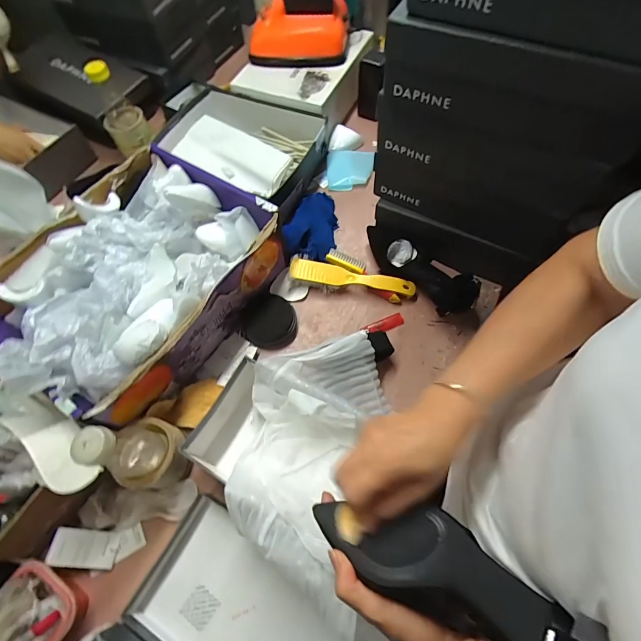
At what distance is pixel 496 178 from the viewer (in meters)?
0.480

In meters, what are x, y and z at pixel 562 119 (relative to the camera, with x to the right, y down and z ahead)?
(0.259, -0.215, 0.385)

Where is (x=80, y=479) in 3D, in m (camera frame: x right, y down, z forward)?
(-0.290, 0.192, 0.440)

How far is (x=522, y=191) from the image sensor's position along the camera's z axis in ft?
1.548

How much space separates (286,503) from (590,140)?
53.2 cm

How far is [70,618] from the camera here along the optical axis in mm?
453

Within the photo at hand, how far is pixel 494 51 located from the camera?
36.5 cm

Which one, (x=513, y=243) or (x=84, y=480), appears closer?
(x=84, y=480)

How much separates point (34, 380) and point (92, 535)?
23.9cm

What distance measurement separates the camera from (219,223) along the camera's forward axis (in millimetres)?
629

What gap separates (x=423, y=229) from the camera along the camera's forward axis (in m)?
0.628

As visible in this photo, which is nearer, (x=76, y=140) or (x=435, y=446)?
(x=435, y=446)

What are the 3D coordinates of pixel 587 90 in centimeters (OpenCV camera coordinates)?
(26.5, -22.8, 35.7)

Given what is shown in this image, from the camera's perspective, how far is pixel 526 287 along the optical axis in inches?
13.71

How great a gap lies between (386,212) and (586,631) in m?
0.568

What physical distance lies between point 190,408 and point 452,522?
16.41 inches

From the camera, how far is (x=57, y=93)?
81.2 centimetres

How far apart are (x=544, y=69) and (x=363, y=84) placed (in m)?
0.529

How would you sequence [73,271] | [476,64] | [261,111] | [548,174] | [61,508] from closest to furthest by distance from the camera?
[476,64] → [548,174] → [61,508] → [73,271] → [261,111]

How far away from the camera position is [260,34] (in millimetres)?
736

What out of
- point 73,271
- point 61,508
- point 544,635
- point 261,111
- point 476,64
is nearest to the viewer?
point 544,635

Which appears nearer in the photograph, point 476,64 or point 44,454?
point 476,64

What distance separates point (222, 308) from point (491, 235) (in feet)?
1.448
